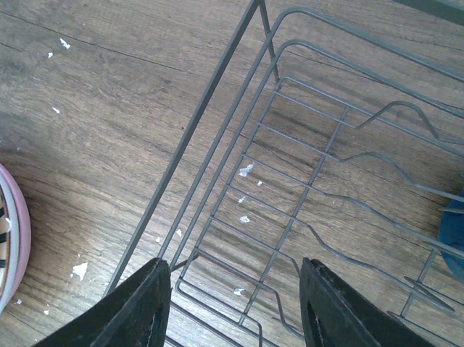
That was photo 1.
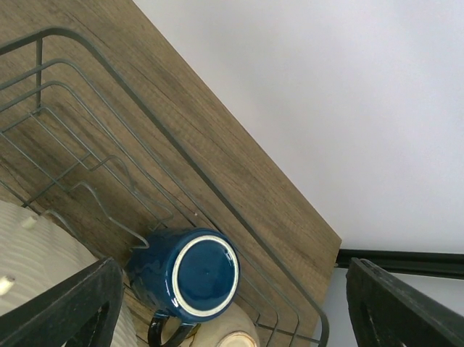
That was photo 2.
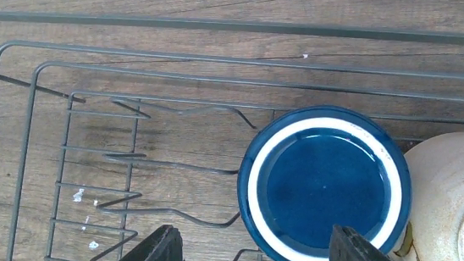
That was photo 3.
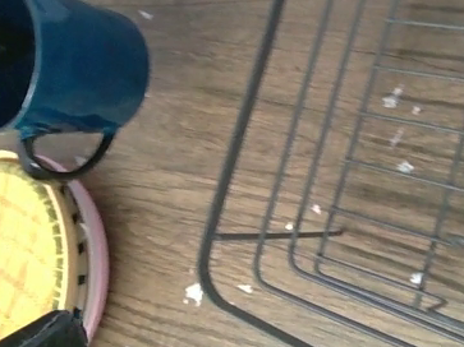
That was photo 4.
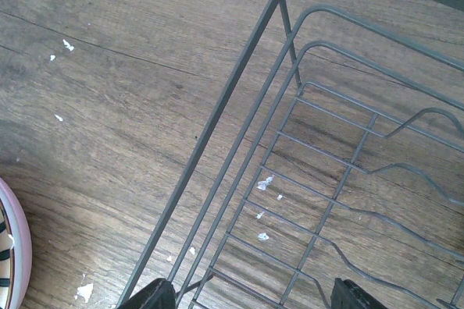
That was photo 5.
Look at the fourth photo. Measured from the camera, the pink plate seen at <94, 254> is thirty-seven centimetres away.
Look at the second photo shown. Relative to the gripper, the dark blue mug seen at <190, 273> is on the left.
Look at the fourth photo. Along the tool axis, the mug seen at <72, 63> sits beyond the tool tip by twenty centimetres.
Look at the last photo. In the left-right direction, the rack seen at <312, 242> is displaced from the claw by five centimetres to the right.
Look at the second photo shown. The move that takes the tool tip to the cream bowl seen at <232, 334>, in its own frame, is zero centimetres to the left, nineteen centimetres down and eleven centimetres forward.
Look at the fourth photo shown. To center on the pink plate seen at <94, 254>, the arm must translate left.
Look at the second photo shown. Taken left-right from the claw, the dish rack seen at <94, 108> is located sixteen centimetres to the left.
